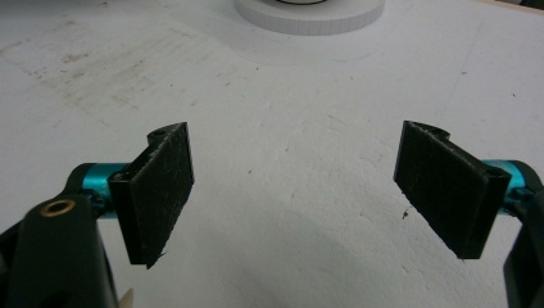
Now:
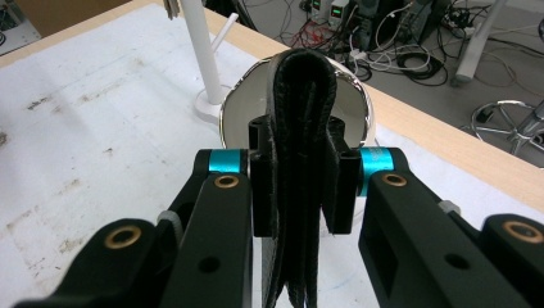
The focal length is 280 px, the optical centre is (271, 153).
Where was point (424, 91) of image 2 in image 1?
hidden
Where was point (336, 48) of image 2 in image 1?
hidden
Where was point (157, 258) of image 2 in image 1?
on the gripper
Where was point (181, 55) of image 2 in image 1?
out of view
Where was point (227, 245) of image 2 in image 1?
on the gripper
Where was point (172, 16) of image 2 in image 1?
out of view
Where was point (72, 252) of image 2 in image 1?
[78, 61]
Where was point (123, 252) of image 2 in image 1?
on the gripper
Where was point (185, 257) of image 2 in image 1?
on the gripper
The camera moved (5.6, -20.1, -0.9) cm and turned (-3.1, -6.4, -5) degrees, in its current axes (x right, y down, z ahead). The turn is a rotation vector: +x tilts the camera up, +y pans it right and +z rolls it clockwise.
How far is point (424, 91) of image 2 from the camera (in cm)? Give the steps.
Match in image 1: hidden, so can't triangulate
Depth ≈ 129.6 cm
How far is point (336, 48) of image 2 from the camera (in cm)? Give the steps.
Match in image 1: hidden, so can't triangulate
Depth ≈ 148.9 cm
